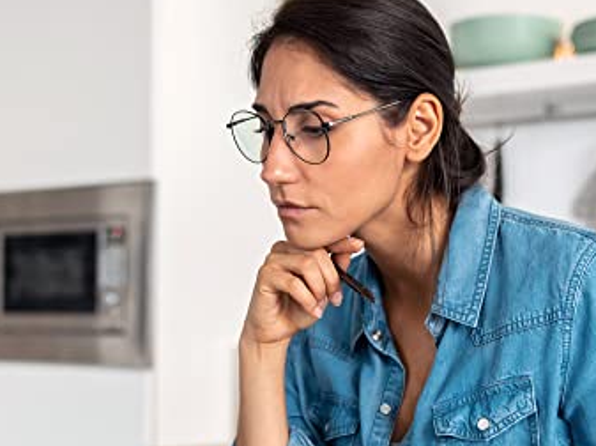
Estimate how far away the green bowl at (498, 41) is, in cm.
280.9
